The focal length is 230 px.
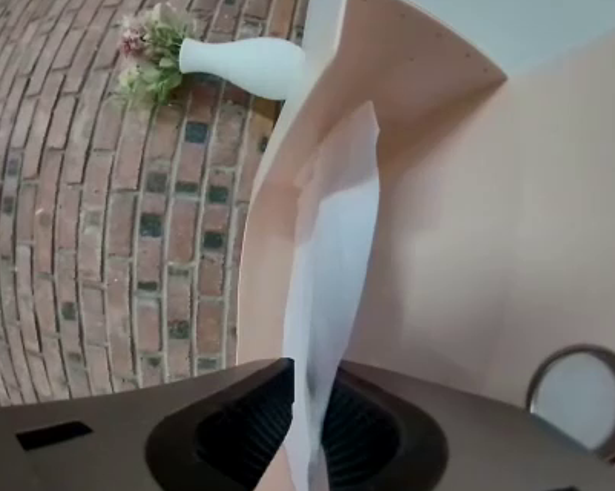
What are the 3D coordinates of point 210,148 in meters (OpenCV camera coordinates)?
(-0.188, -0.191, 0.412)

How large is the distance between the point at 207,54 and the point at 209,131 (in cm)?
14.3

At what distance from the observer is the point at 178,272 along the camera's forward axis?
0.410m

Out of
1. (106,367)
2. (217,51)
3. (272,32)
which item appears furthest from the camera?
(272,32)

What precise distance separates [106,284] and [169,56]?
43.7 cm

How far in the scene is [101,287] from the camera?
36.2 centimetres

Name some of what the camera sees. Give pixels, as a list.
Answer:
- round clasp (585, 405)
- folder (335, 232)

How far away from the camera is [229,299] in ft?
1.457

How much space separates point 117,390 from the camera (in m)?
0.375

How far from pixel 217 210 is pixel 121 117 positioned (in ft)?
0.923

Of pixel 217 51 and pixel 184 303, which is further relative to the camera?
pixel 184 303

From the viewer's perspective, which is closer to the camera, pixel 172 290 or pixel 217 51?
pixel 217 51

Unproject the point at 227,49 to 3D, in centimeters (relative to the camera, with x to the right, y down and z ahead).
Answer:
(-13.3, -33.2, 31.1)

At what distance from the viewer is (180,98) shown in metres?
0.383

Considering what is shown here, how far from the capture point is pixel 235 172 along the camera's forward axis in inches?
16.96

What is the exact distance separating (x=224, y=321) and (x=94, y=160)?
1.380ft

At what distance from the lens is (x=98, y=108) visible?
33.1cm

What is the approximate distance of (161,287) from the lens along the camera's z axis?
1.316 feet
